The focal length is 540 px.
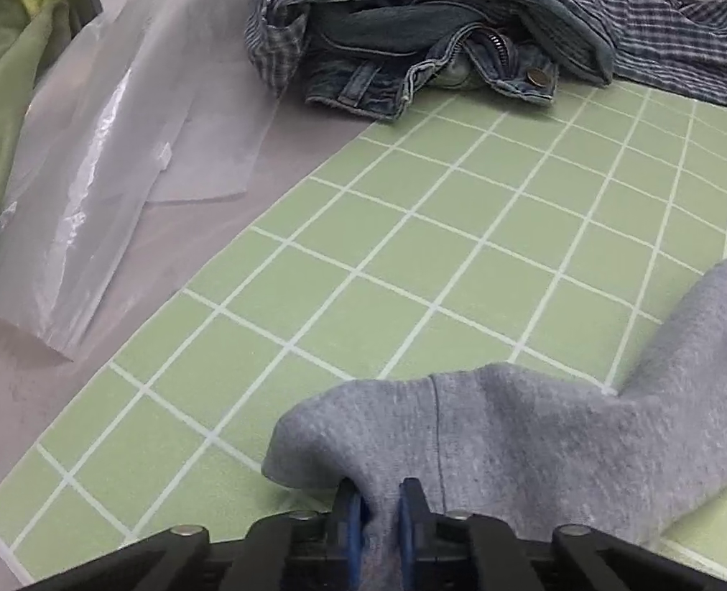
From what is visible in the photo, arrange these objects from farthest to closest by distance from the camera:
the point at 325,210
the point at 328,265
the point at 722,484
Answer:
the point at 325,210 → the point at 328,265 → the point at 722,484

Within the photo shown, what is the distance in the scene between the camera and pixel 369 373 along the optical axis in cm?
19.9

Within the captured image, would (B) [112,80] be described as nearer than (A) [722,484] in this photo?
No

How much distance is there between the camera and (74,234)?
22.6cm

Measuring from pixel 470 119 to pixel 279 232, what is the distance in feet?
0.486

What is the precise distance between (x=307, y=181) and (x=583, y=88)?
228 mm

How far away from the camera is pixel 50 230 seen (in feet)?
0.735

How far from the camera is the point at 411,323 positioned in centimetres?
21.4

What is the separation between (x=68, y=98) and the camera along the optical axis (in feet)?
1.086

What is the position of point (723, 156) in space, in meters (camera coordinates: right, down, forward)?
(0.248, -0.106, 0.306)

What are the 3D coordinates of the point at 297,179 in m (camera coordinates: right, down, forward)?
(-0.035, -0.063, 0.282)

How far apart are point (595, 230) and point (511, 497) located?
0.514 feet

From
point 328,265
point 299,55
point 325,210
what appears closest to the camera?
point 328,265

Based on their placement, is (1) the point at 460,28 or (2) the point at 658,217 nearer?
(2) the point at 658,217

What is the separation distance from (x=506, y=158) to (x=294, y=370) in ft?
0.576

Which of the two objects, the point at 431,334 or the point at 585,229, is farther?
the point at 585,229

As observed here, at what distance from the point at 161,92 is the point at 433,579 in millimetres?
301

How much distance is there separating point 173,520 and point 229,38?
36.2 centimetres

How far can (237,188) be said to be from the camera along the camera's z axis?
0.914 feet

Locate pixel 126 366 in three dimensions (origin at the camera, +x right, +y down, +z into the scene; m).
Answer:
(-0.099, 0.027, 0.207)

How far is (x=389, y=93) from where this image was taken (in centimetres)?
31.8

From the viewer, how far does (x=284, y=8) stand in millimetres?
266

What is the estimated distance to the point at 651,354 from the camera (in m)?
0.171
